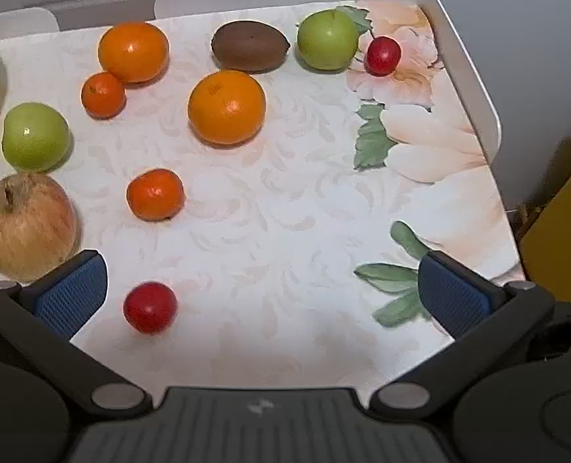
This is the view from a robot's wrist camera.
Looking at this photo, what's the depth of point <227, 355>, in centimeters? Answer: About 29.5 centimeters.
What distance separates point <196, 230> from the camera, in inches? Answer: About 13.1 inches.
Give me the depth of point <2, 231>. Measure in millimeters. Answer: About 263 millimeters.
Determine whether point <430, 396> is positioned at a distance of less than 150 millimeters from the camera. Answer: Yes.
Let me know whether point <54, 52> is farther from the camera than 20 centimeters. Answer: Yes.
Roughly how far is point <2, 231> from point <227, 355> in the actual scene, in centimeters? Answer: About 15.7 centimeters.
